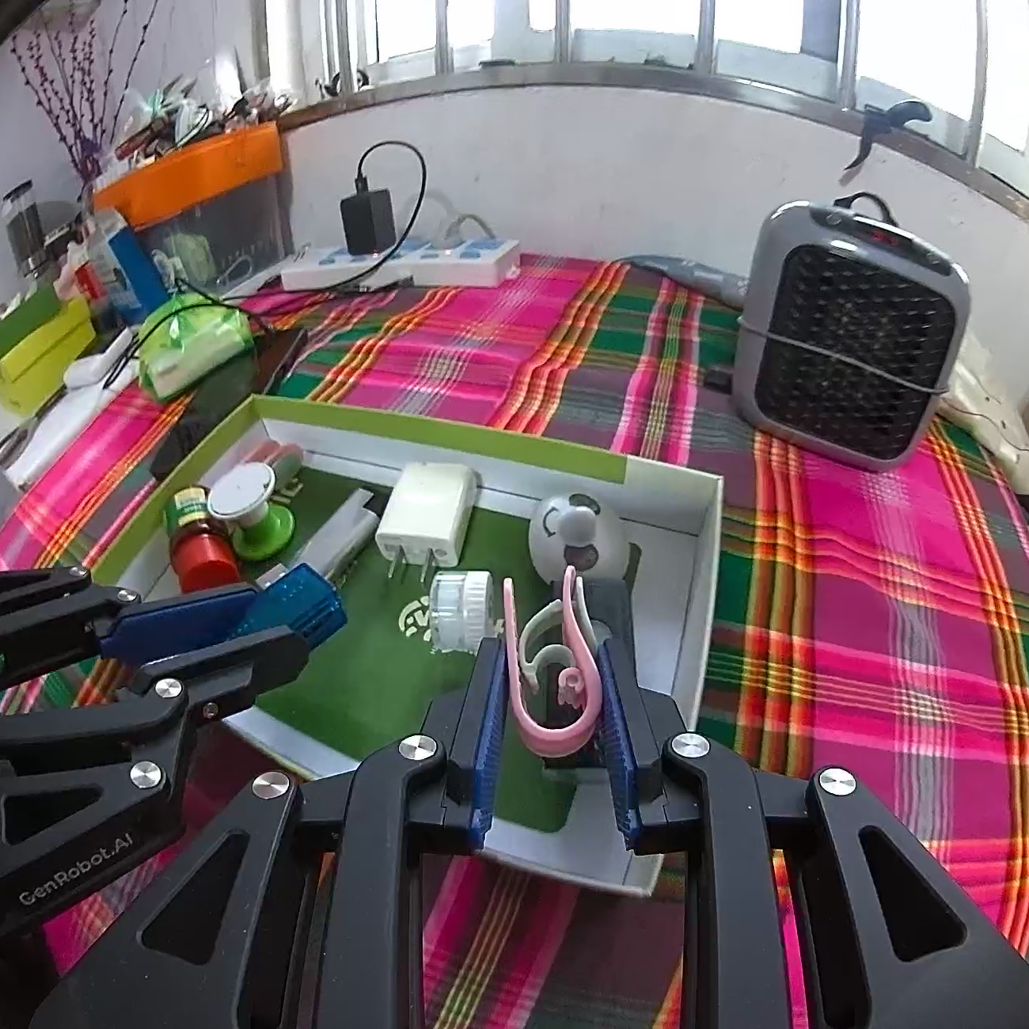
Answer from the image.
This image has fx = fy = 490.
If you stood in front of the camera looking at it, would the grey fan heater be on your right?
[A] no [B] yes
[A]
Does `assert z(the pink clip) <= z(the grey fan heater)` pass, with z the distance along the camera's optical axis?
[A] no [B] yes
[B]
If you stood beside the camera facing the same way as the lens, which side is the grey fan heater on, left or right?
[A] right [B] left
[A]
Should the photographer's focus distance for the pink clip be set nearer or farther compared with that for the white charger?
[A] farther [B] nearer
[B]
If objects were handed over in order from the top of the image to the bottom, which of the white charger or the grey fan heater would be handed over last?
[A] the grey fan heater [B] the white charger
[B]
